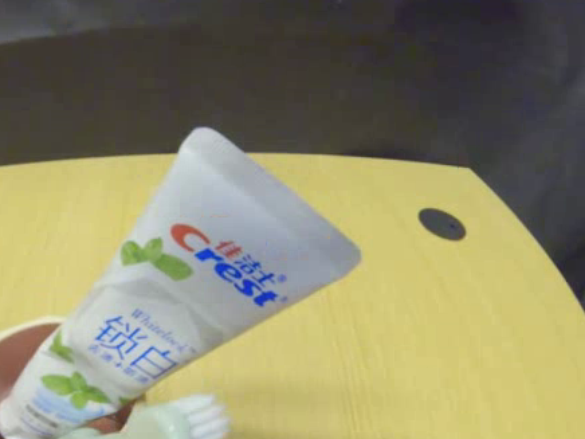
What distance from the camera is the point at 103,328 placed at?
0.340 feet

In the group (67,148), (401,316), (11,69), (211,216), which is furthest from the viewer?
(67,148)

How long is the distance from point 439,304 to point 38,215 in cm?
36.9

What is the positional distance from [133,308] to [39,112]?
0.43 meters

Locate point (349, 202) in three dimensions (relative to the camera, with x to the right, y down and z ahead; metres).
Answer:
(0.060, -0.021, 0.439)

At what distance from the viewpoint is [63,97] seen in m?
0.42

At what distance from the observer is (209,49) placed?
1.382ft

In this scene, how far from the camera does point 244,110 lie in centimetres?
47.8

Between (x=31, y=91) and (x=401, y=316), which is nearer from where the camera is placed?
(x=401, y=316)

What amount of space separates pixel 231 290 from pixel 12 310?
239 millimetres

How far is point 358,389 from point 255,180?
0.20 m

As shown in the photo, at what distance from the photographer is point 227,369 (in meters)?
0.24

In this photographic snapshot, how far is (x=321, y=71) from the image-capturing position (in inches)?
18.13

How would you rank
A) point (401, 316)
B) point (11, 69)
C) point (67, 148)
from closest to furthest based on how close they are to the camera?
point (401, 316)
point (11, 69)
point (67, 148)

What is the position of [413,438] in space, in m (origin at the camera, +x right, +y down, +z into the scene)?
(0.087, 0.131, 0.221)

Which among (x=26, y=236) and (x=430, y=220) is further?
(x=430, y=220)

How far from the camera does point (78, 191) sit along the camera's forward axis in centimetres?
40.0

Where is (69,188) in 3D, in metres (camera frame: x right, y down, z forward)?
(-0.228, -0.042, 0.405)

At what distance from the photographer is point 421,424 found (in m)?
0.23

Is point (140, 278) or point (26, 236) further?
point (26, 236)

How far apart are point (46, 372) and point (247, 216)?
0.09 metres

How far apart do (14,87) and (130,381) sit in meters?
0.44

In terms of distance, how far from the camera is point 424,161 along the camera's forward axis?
0.57m
